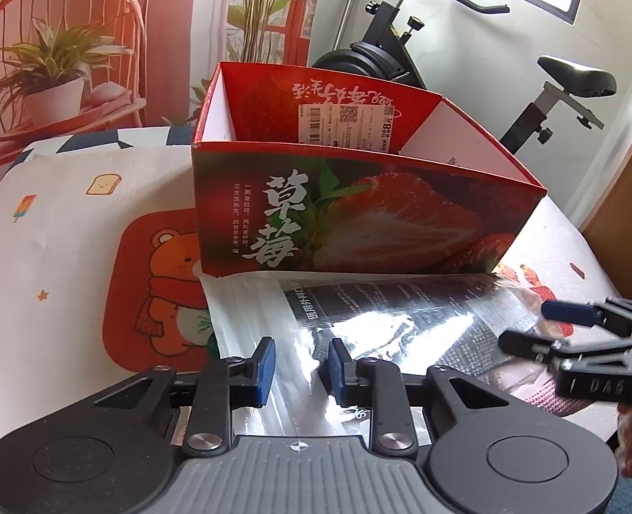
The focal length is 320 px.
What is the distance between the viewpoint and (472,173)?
0.656 ft

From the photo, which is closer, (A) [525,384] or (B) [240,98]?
(A) [525,384]

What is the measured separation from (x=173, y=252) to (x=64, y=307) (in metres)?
0.106

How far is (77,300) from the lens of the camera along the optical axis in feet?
0.662

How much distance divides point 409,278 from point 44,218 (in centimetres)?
36.5

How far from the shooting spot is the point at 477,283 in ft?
0.899

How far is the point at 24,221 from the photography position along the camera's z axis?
239 mm

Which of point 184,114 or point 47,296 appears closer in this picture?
point 47,296

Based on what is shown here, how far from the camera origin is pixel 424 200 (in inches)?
8.35

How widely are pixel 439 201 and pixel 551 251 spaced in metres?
0.303

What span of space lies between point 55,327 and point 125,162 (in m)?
0.230

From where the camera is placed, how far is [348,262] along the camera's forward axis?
0.808ft

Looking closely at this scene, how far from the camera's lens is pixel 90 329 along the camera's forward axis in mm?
190

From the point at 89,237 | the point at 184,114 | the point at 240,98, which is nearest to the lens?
the point at 89,237

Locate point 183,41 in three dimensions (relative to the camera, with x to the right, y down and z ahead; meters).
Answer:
(-0.272, -0.459, 0.532)

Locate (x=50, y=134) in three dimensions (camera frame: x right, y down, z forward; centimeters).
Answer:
(-51.5, -24.7, 44.0)

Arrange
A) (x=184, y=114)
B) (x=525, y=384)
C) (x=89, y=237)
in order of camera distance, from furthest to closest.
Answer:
(x=184, y=114), (x=89, y=237), (x=525, y=384)

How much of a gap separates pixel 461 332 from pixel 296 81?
29.9cm

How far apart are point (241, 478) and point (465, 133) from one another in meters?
0.370

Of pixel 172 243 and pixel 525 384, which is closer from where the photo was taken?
pixel 525 384

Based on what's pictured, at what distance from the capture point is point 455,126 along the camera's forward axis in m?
0.332

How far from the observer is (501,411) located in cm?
6.3

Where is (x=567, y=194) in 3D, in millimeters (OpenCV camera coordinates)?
(843, -214, 828)
